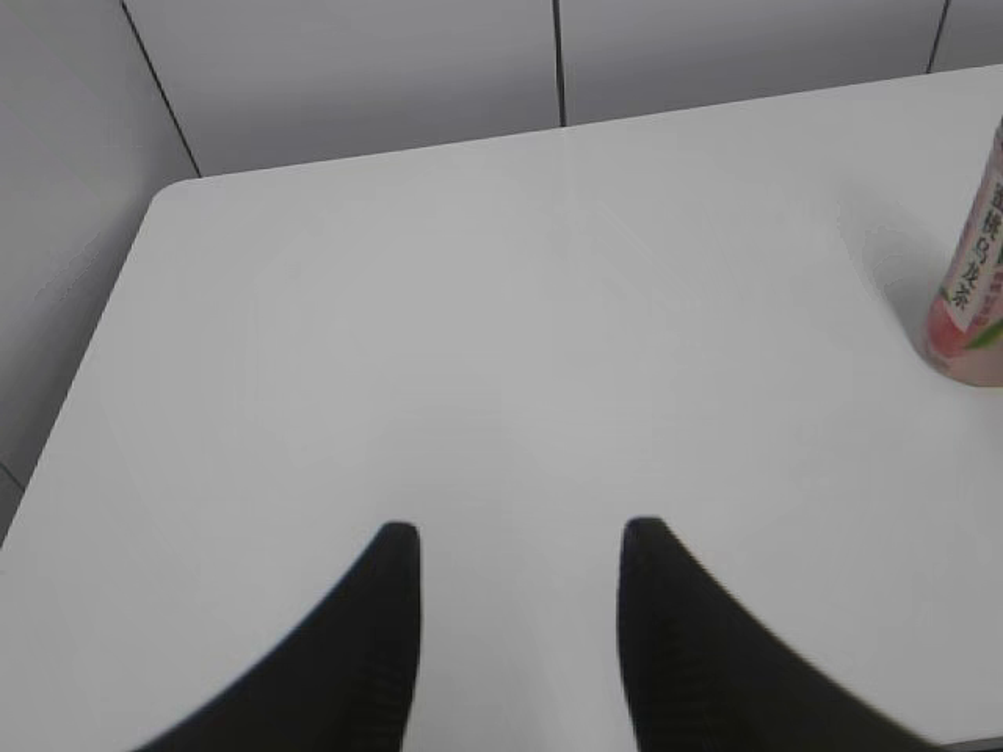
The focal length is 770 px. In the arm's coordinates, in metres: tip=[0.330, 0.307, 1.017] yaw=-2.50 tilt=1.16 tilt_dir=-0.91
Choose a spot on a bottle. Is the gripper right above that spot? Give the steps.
Bottle: pixel (970, 300)
Where the gripper would land: below the image
Gap right in the image ~ 0.251 m
Gap up in the image ~ 0.272 m
Image right, in the arm's axes = (cos(yaw), sin(yaw)) = (cos(-2.50), sin(-2.50)) = (-0.801, -0.598)
Image up, in the arm's axes = (-sin(yaw), cos(yaw)) = (0.598, -0.801)
Move = gap right * image right + gap up * image up = 0.251 * (-0.801, -0.598) + 0.272 * (0.598, -0.801) = (-0.038, -0.368) m
Goal = tip + move = (0.330, 0.307) + (-0.038, -0.368) = (0.292, -0.061) m
Distance to move = sqrt((-0.038)**2 + (-0.368)**2) = 0.370 m
Lined up (within 0.02 m)? 0.370 >= 0.02, so no
